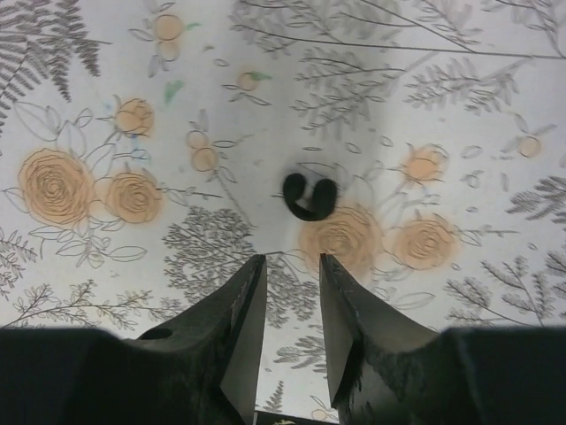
Query: Check whether the distance from the camera to point (173, 160) exceeds 9.1 cm.
Result: Yes
Query: How much distance separates the camera from point (169, 258) (cm)? Roughly is fine. Number only.
Result: 20
Query: Estimate the distance between the camera and point (450, 252). Measure in cm. Roughly is fine. Number only.
Result: 19
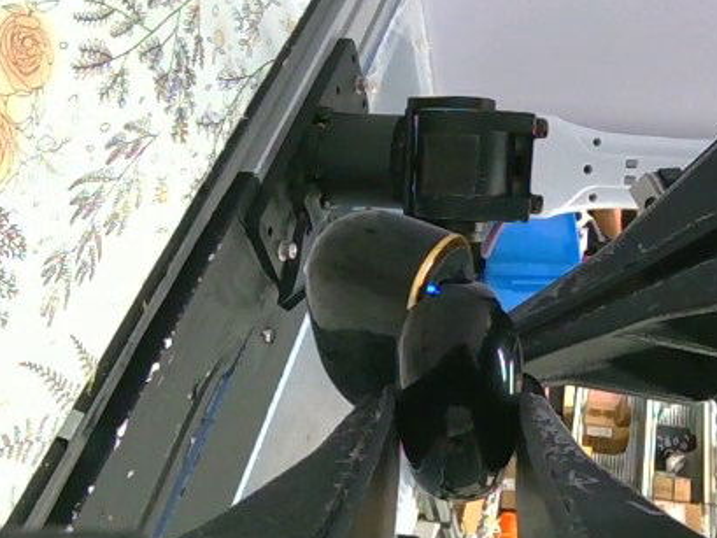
Query: Check whether the distance from the camera to point (535, 319) exceeds 8.2 cm.
Result: Yes
Query: How much distance separates the camera from point (379, 127) (cm)? Roughly is fine. Number only.
Result: 50
Query: Estimate the distance between the camera and point (688, 204). Measure in cm. Roughly is fine. Number only.
Result: 17
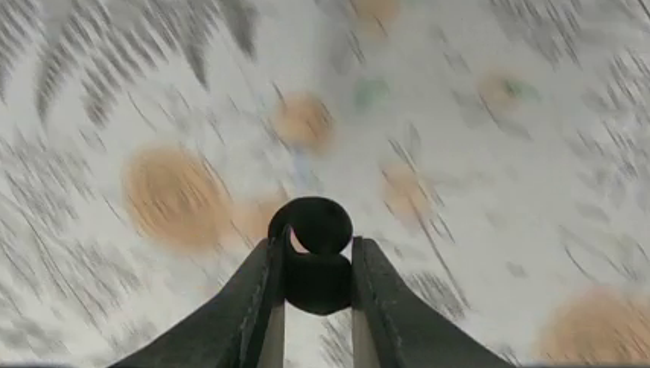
Query: Check whether the distance from the camera to point (426, 228) exceeds 32 cm.
Result: No
Query: How much distance separates the camera from point (81, 333) (cm)? Roughly is fine. Number only.
Result: 27
Query: Estimate the distance between the camera and point (353, 87). Measure in cm. Roughly is fine. Number only.
Result: 19
